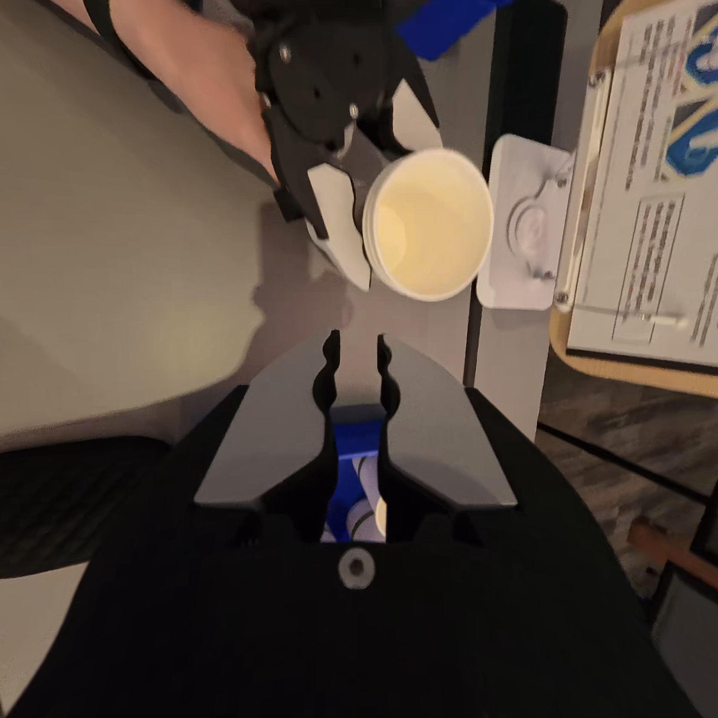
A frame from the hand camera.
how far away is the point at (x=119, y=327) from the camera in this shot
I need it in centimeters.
29.4cm

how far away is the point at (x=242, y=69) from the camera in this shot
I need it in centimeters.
17.1cm

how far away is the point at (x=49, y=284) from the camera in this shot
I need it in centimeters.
26.9cm

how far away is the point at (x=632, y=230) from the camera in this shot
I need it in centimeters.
27.5cm

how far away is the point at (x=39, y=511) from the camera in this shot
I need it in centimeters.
28.6cm

